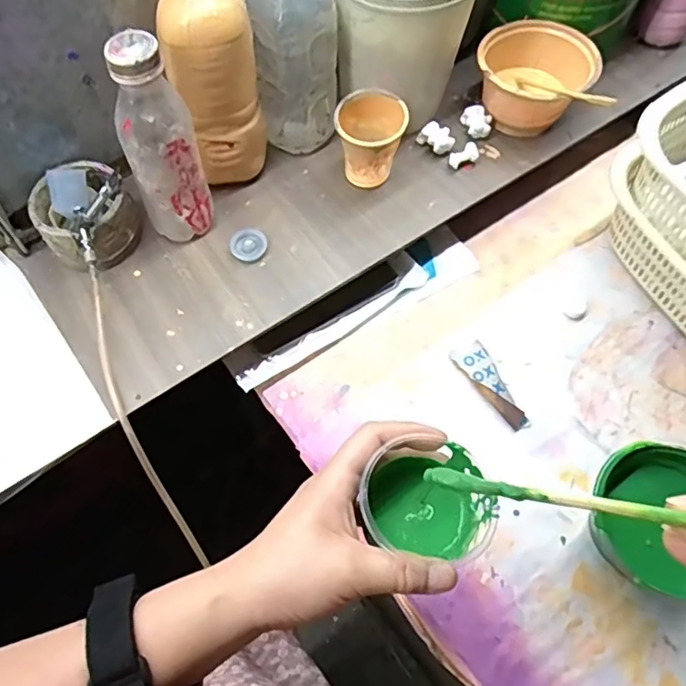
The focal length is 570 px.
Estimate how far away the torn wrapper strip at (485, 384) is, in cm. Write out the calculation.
Edge pixels: (461, 346), (528, 423)
Actual span ≈ 9.5 cm
Span in the image = √((528 − 461)² + (423 − 346)²) = 102 px
Distance = focal length × actual span / span in the image = 570 × 9.5 / 102 = 53.1 cm
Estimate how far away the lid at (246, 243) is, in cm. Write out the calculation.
Edge pixels: (229, 245), (268, 245)
Actual span ≈ 3.8 cm
Span in the image = 268 − 229 = 39 px
Distance = focal length × actual span / span in the image = 570 × 3.8 / 39 = 55.5 cm
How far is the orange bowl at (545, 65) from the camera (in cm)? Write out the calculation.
Edge pixels: (476, 63), (603, 63)
Actual span ≈ 13.2 cm
Span in the image = 603 − 476 = 127 px
Distance = focal length × actual span / span in the image = 570 × 13.2 / 127 = 59.2 cm
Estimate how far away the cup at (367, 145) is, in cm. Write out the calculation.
Edge pixels: (371, 88), (371, 189)
Actual span ≈ 9.8 cm
Span in the image = 189 − 88 = 101 px
Distance = focal length × actual span / span in the image = 570 × 9.8 / 101 = 55.3 cm
